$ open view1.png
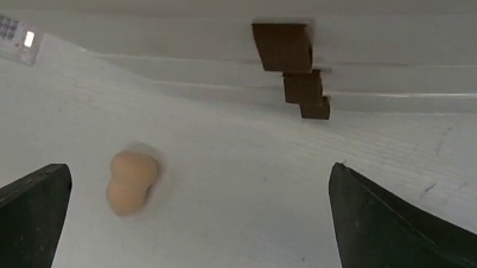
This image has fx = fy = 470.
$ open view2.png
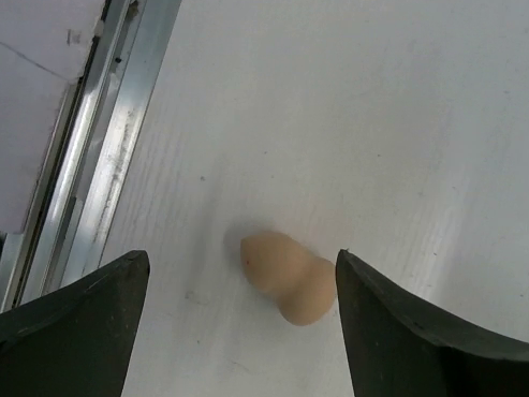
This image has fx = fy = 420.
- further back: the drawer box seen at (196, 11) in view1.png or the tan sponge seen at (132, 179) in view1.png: the tan sponge
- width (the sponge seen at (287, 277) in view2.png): 3 cm
